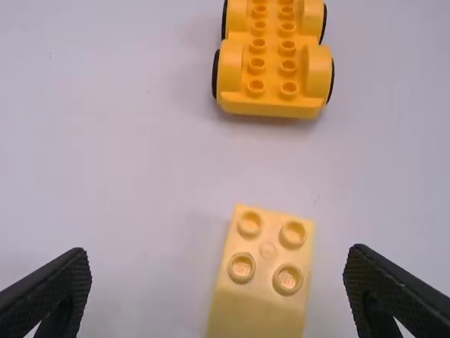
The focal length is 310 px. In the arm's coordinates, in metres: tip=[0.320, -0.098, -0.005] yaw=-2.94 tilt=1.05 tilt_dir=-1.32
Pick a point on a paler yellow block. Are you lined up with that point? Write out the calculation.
Paler yellow block: pixel (262, 286)
Where the gripper would land if it went straight down: (221, 272)
Error right in the picture ≈ 0.013 m
Error up in the picture ≈ -0.005 m
Picture right, in the arm's axes = (cos(yaw), sin(yaw)) = (cos(-2.94), sin(-2.94)) = (-0.980, -0.200)
Picture up, in the arm's axes = (-sin(yaw), cos(yaw)) = (0.200, -0.980)
Move = error right × picture right + error up × picture up = 0.013 × (-0.980, -0.200) + (-0.005) × (0.200, -0.980) = (-0.014, 0.002) m
Goal = tip + move = (0.320, -0.098) + (-0.014, 0.002) = (0.306, -0.096) m
Distance to move = √((-0.014)² + 0.002²) = 0.014 m
Lined up (within 0.02 m)? 0.014 < 0.02, so yes
